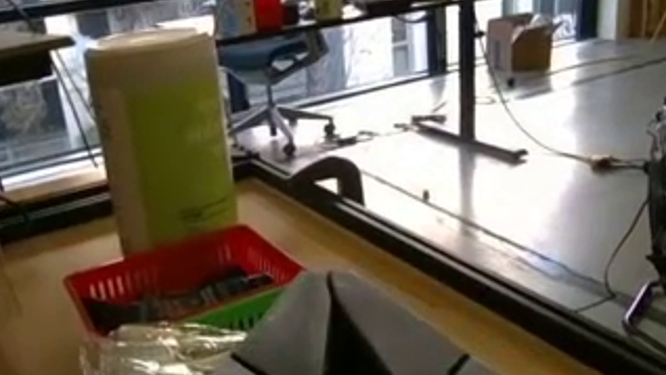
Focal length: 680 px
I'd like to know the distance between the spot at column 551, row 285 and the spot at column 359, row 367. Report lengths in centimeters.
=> Around 222.2 centimetres, point to point.
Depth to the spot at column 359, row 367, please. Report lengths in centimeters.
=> 8.2 centimetres, roughly.
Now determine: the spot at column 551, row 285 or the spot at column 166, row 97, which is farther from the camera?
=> The spot at column 551, row 285 is more distant.
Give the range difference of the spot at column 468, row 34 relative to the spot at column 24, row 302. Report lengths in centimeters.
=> About 278.8 centimetres.
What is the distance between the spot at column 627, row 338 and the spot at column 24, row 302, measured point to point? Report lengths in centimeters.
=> I get 47.2 centimetres.
